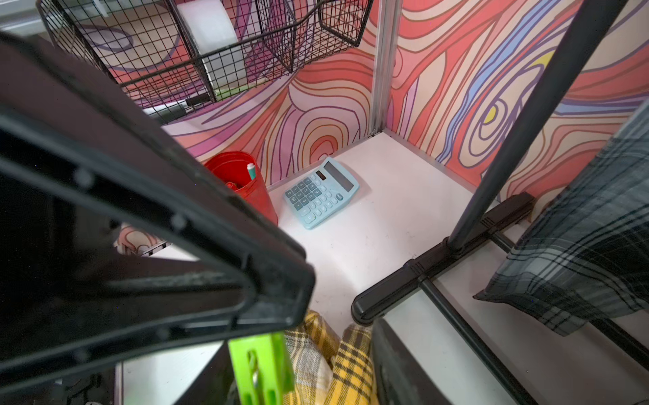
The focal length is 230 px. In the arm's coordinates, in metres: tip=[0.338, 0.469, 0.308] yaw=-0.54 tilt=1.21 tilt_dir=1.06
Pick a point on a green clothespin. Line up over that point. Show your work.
Green clothespin: at (261, 368)
Where the gripper would land: (325, 333)
Offset right in the picture ≈ -0.016 m
Offset up in the picture ≈ -0.016 m
Picture right, in the arm's axes = (cos(yaw), sin(yaw)) = (cos(-0.54), sin(-0.54)) = (0.858, -0.514)
Picture up, in the arm's axes = (-sin(yaw), cos(yaw)) = (0.514, 0.858)
Move = offset right × picture right + offset up × picture up = -0.016 × (0.858, -0.514) + (-0.016) × (0.514, 0.858) = (-0.022, -0.006) m
Target = tip + move = (0.338, 0.469) + (-0.022, -0.006) = (0.316, 0.463) m
Length of the move = √((-0.022)² + (-0.006)²) = 0.023 m
Lined up before moving (within 0.02 m)? 0.023 ≥ 0.02, so no
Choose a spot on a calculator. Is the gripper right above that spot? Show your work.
Calculator: at (321, 192)
Where the gripper would land: (325, 333)
Offset right in the picture ≈ -0.012 m
Offset up in the picture ≈ 0.335 m
Picture right, in the arm's axes = (cos(yaw), sin(yaw)) = (cos(-0.54), sin(-0.54)) = (0.858, -0.514)
Picture up, in the arm's axes = (-sin(yaw), cos(yaw)) = (0.514, 0.858)
Move = offset right × picture right + offset up × picture up = -0.012 × (0.858, -0.514) + 0.335 × (0.514, 0.858) = (0.162, 0.294) m
Target = tip + move = (0.338, 0.469) + (0.162, 0.294) = (0.500, 0.763) m
Length of the move = √(0.162² + 0.294²) = 0.336 m
Lined up (within 0.02 m)? 0.336 ≥ 0.02, so no
